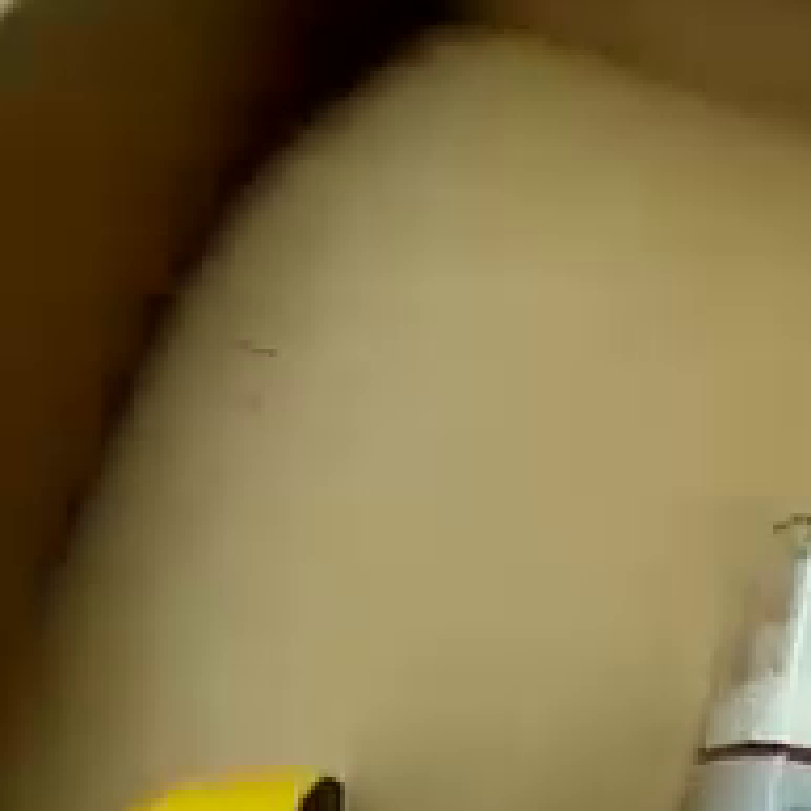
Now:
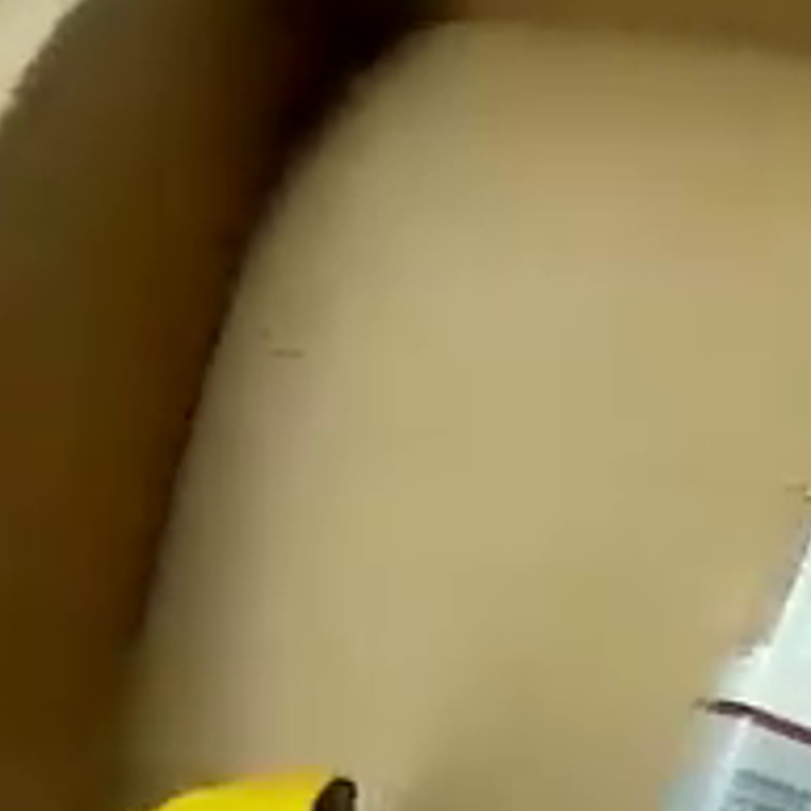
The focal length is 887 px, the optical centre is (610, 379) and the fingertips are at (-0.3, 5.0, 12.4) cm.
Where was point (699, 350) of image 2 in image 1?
[684, 407]
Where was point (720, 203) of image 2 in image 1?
[724, 261]
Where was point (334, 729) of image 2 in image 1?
[278, 722]
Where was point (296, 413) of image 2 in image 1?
[256, 399]
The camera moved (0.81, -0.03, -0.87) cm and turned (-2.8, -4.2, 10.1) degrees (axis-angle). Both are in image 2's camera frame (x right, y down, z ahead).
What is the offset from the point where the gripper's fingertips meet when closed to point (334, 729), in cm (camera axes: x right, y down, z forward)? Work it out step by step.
Match in image 1: (278, 722)
Lens distortion: too large to triangulate
Depth ≈ 14.7 cm
Right of the camera ≈ -5.0 cm
Down from the camera ≈ 6.4 cm
Offset = (right, down, depth) - fingertips = (-5.0, 6.4, 14.7) - (-0.3, 5.0, 12.4) = (-4.7, 1.4, 2.3) cm
Would closing now pinch that exact spot? no
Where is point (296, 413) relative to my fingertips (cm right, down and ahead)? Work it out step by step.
Match in image 1: (256, 399)
Lens distortion: too large to triangulate
Depth ≈ 17.4 cm
Right of the camera ≈ -6.5 cm
Down from the camera ≈ 0.7 cm
Offset = (right, down, depth) - fingertips = (-6.5, 0.7, 17.4) - (-0.3, 5.0, 12.4) = (-6.2, -4.3, 5.0) cm
Would closing now pinch that exact spot? no
